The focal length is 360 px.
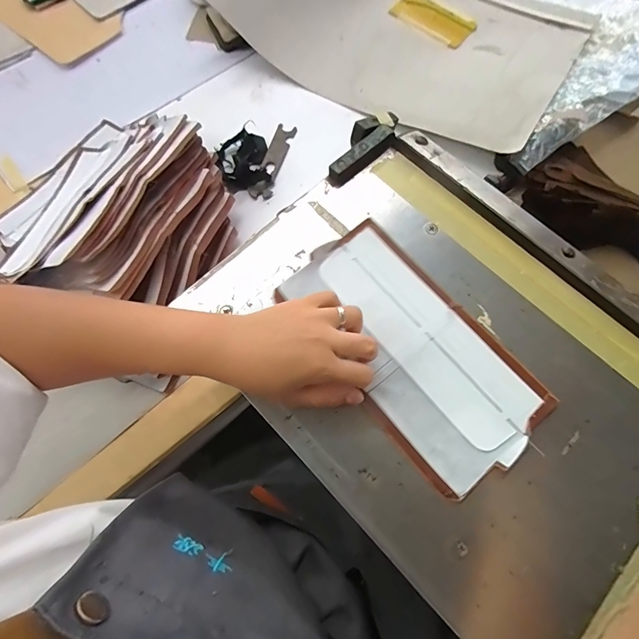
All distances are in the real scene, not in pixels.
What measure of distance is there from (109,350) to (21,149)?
72.1cm

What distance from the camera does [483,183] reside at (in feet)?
1.19

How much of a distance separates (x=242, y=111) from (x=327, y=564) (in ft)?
2.02

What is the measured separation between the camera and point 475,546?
27.3 centimetres

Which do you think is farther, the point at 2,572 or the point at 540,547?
the point at 540,547

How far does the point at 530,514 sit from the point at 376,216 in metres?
0.29

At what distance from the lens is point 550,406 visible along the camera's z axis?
11.79 inches

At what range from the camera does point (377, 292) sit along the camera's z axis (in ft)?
1.11

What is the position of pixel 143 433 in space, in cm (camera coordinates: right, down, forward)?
(-20.3, 13.1, 42.1)

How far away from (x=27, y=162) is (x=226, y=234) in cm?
58.0

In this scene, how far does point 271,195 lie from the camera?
1.730 feet

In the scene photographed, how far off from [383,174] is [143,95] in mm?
612

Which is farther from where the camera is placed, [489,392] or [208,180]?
[208,180]

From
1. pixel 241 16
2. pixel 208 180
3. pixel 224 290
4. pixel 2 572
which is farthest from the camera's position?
pixel 241 16

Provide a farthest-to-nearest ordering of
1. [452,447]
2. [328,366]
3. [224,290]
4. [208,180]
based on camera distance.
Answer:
[208,180] > [224,290] > [452,447] > [328,366]

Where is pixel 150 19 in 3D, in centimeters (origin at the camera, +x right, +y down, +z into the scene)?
(-31.1, -55.2, 67.0)

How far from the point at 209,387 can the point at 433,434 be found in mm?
261

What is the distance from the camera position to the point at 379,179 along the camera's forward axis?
375 millimetres

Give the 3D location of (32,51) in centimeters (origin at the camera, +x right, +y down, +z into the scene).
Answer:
(-49.7, -46.4, 63.1)

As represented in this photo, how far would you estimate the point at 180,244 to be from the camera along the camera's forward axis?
42.8cm

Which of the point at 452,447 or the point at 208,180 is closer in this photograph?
the point at 452,447

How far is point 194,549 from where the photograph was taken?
8.39 inches

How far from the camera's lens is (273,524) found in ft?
1.22
